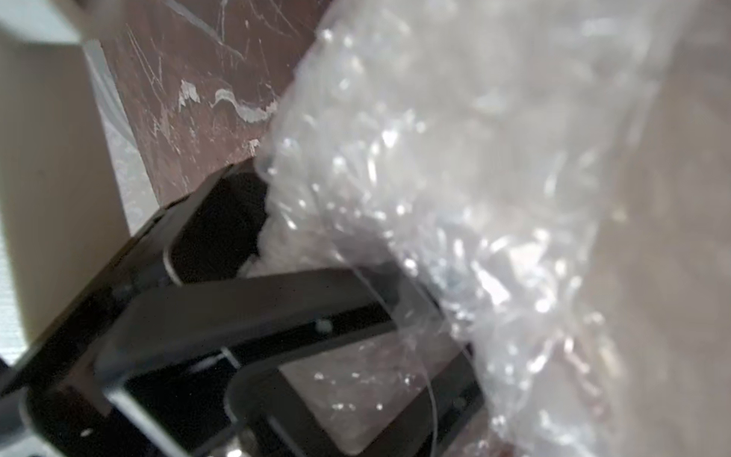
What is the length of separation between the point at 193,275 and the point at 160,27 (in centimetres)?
33.2

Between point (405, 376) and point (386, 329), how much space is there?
2.0 centimetres

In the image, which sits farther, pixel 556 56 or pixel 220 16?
pixel 220 16

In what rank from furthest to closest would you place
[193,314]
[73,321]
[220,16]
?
[220,16] → [73,321] → [193,314]

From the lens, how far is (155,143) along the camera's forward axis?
0.533m

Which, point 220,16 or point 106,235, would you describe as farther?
point 220,16

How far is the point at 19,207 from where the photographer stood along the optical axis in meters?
0.108

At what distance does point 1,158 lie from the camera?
10.4cm

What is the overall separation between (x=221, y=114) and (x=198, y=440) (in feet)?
1.001

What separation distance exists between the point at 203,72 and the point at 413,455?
31.8 centimetres

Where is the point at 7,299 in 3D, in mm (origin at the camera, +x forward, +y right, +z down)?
(107, -65, 14)

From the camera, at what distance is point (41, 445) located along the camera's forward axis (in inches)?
3.43

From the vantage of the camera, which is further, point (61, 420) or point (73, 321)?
point (73, 321)

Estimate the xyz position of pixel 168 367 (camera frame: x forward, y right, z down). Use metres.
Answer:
(0.085, -0.031, 0.021)

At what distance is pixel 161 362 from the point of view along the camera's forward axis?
81 mm

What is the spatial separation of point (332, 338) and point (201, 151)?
14.42 inches

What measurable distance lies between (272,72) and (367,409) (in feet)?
0.702

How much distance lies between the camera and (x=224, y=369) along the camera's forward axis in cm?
8.7

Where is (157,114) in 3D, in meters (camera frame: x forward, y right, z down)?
(0.490, -0.170, -0.085)

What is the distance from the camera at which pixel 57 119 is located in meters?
0.118

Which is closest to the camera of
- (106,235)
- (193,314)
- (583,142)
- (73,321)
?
(583,142)

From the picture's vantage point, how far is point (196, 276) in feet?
0.397

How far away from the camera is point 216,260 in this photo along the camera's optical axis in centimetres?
13.2
